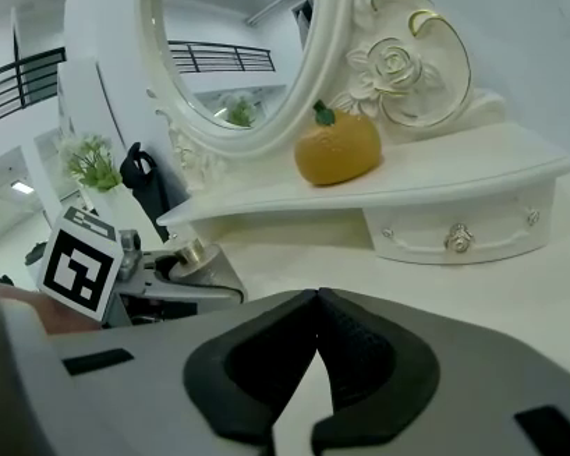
The distance from the camera to point <410, 216> is 0.159 m.
The distance from the camera to point <372, 265> is 0.221 m.
The distance from the camera to point <481, 66> is 0.125 m.
The distance from the camera to point <145, 63> is 0.396 m.
The distance from the camera to point <336, 124> is 0.181 m.
The distance from the camera to point <506, 165> is 0.098 m.
The direct distance between point <481, 66> and point <145, 63> works out to 0.683 m.
A string stretched from point <478, 222> to point <506, 165> would measure 0.049 m.
